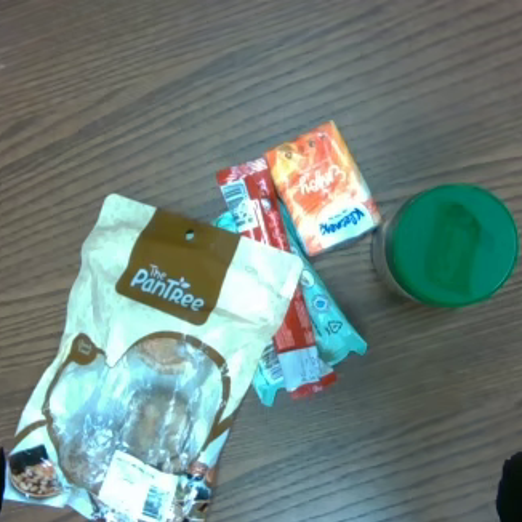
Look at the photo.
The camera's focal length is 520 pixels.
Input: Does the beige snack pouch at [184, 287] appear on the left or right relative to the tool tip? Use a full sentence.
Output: Relative to the gripper, the beige snack pouch at [184, 287] is on the left.
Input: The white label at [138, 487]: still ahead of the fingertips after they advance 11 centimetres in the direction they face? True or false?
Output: true
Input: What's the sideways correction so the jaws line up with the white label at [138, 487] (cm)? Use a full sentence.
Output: The lateral move that lines the hand up with the white label at [138, 487] is 7.9 centimetres to the left.
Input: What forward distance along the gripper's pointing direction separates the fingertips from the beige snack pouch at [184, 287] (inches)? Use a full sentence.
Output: Along the tool axis, the beige snack pouch at [184, 287] sits beyond the tool tip by 9.4 inches.
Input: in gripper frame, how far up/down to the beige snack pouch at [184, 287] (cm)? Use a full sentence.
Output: The gripper's vertical error to the beige snack pouch at [184, 287], expressed in its own frame, is 7.2 centimetres down.
